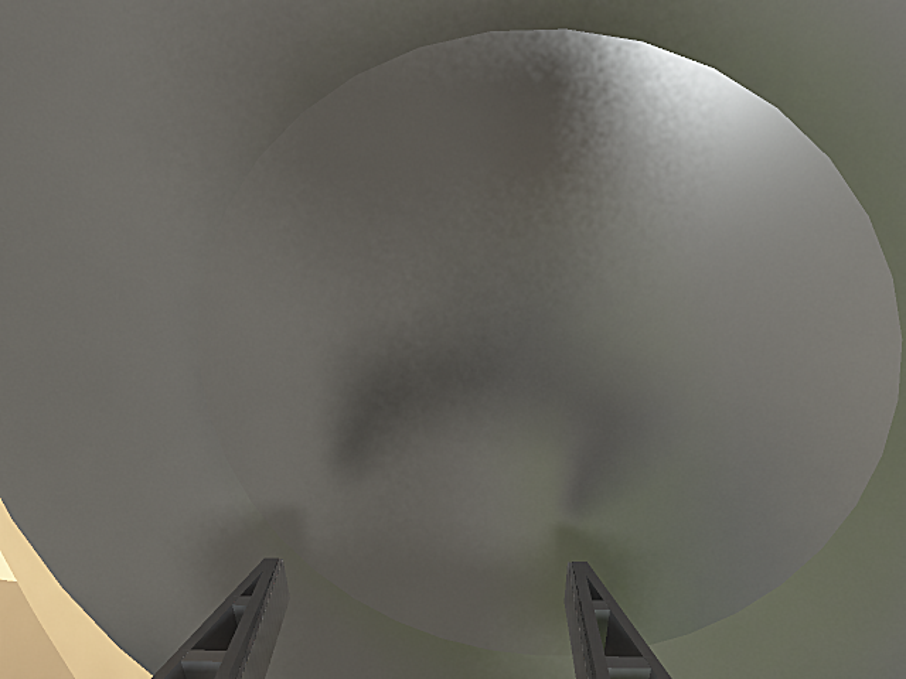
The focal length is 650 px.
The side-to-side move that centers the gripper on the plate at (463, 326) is 0.007 m right.
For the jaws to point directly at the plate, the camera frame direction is up.
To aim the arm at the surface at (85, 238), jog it 0.067 m left and 0.065 m up.
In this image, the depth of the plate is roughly 0.129 m.
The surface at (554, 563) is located 0.033 m from the end effector's fingertips.
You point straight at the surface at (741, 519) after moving 0.066 m right and 0.009 m up.
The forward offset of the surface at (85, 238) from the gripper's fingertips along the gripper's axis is 0.024 m.
